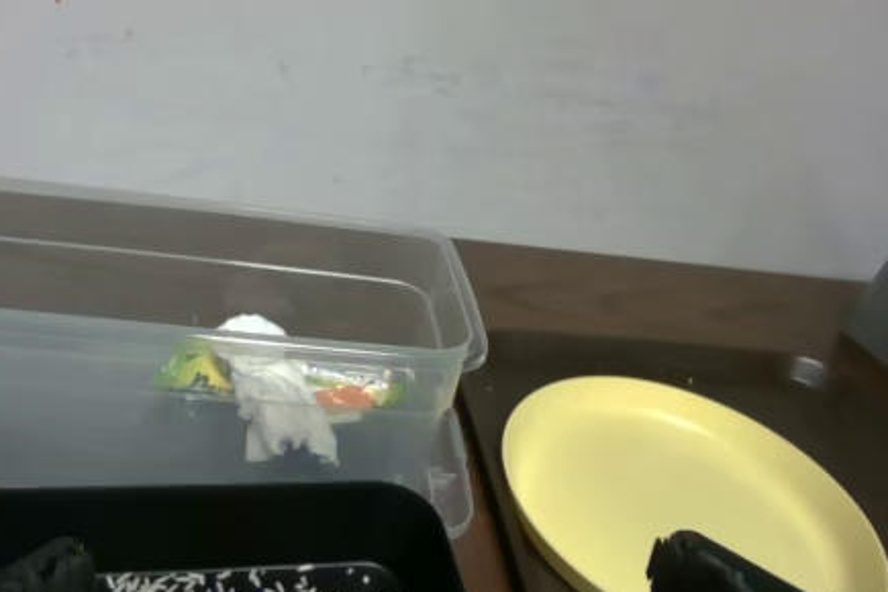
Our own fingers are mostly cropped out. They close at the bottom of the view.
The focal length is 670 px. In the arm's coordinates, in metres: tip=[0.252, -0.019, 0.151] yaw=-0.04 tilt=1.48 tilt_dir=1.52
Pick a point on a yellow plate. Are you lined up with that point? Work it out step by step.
Yellow plate: pixel (639, 464)
Going straight down, the gripper lands: below the image
Gap right in the image: about 0.176 m
Gap up in the image: about 0.213 m
Image right, in the arm's axes = (cos(yaw), sin(yaw)) = (cos(-0.04), sin(-0.04)) = (0.999, -0.040)
Image up, in the arm's axes = (-sin(yaw), cos(yaw)) = (0.040, 0.999)
Move = gap right * image right + gap up * image up = 0.176 * (0.999, -0.040) + 0.213 * (0.040, 0.999) = (0.184, 0.206) m
Target = tip + move = (0.252, -0.019) + (0.184, 0.206) = (0.436, 0.187) m
Distance to move = sqrt(0.184^2 + 0.206^2) = 0.276 m
Lined up (within 0.02 m)? 0.276 >= 0.02, so no
